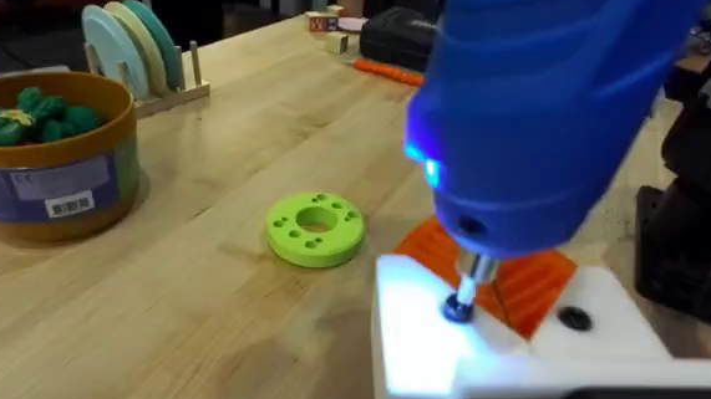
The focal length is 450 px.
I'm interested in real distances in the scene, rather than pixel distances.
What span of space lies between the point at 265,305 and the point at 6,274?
0.199m

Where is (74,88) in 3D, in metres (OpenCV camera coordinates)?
(-0.264, -0.104, 0.425)

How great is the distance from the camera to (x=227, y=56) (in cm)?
75.7

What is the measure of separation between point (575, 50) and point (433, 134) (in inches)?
1.49

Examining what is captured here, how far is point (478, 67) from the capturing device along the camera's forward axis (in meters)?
0.104

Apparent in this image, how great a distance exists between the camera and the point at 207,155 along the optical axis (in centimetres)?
50.9

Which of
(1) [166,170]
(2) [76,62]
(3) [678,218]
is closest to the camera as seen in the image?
(3) [678,218]

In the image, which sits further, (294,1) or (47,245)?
(294,1)

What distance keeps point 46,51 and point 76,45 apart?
3.67 inches

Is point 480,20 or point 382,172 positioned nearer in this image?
point 480,20

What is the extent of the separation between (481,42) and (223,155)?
17.64 inches

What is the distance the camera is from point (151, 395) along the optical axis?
0.937 ft

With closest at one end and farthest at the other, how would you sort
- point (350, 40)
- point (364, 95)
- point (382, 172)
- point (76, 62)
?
point (382, 172) < point (364, 95) < point (350, 40) < point (76, 62)

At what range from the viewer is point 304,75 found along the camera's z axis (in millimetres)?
730

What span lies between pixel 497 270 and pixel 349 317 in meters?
0.243

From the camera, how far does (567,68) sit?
3.70 inches

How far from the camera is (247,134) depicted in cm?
55.6

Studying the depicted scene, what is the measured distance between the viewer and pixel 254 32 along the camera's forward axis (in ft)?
2.839

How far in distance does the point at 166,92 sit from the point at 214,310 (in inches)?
13.74

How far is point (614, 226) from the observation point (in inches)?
19.28

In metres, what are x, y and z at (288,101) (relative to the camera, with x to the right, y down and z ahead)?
(-0.095, -0.140, 0.643)

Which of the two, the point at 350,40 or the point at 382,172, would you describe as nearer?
the point at 382,172

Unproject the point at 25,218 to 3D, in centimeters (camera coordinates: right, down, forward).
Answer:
(-25.3, 1.4, 34.9)
